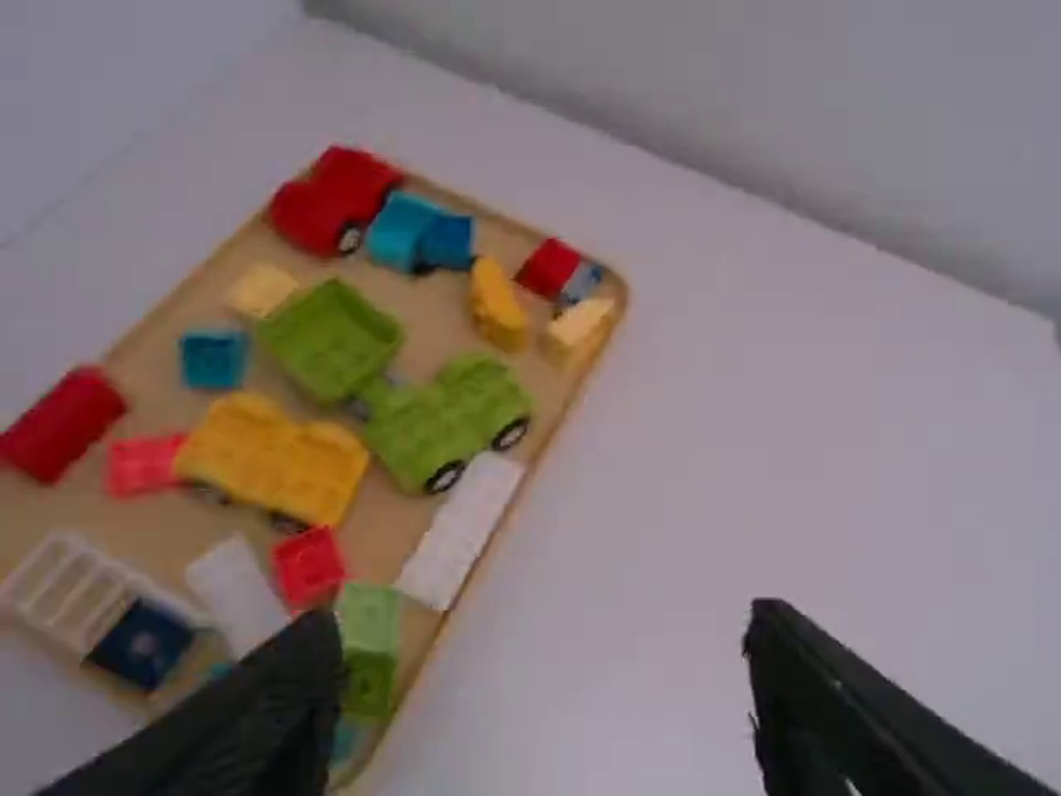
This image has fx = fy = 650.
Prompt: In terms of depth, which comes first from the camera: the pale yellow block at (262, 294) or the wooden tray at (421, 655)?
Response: The wooden tray is closer.

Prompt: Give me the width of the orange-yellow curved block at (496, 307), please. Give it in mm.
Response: I'd estimate 31 mm.

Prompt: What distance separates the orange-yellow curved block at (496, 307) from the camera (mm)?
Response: The orange-yellow curved block at (496, 307) sits about 417 mm away.

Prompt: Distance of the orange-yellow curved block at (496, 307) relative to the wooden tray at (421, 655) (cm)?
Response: 21.2 cm

